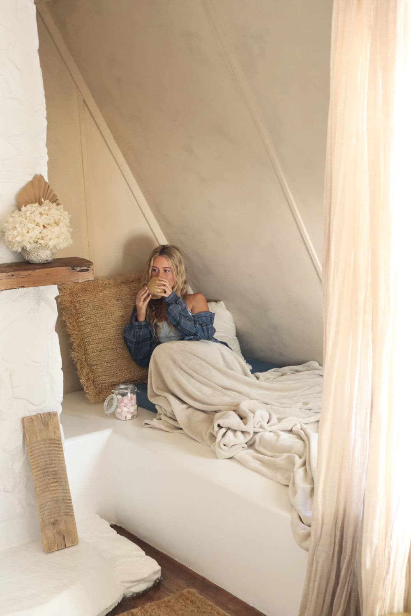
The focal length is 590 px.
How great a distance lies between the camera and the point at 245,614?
7.18 ft

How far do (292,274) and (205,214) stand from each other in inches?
23.6

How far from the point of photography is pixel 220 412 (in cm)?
266

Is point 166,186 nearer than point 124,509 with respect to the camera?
No

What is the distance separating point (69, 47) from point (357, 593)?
292cm

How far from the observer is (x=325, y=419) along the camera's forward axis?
5.24 ft

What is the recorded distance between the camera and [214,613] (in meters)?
2.16

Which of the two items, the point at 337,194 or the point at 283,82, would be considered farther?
the point at 283,82

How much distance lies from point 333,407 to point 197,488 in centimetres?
101

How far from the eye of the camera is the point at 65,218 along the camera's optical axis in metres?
2.22

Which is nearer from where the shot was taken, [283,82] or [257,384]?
[283,82]

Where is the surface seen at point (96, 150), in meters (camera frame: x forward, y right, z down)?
(3.40, -0.63, -0.91)

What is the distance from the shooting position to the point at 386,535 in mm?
1481

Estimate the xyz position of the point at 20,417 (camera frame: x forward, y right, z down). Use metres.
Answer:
(2.34, -0.74, 0.44)

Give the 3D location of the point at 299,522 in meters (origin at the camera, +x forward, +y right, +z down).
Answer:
(1.97, 0.31, 0.72)

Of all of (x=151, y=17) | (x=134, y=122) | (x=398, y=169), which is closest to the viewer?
(x=398, y=169)

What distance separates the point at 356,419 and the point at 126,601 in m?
1.34

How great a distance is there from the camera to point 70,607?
2.10m

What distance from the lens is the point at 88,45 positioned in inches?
120

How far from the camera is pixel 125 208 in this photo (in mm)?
3564

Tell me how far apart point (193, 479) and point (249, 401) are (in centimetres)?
46

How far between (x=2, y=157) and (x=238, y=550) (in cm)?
174

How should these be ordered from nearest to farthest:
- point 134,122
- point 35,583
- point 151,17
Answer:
point 35,583 → point 151,17 → point 134,122
